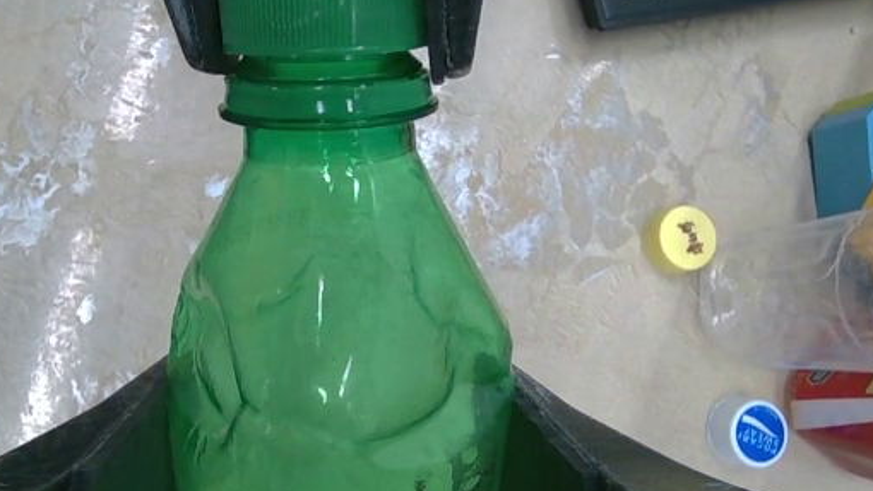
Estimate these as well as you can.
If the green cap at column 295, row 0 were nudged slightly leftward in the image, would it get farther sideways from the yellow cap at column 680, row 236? yes
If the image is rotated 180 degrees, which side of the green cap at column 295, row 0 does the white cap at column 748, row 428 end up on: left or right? left
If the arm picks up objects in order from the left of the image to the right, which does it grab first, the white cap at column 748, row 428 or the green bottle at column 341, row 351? the green bottle
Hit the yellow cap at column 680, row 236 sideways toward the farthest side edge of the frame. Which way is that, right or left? left
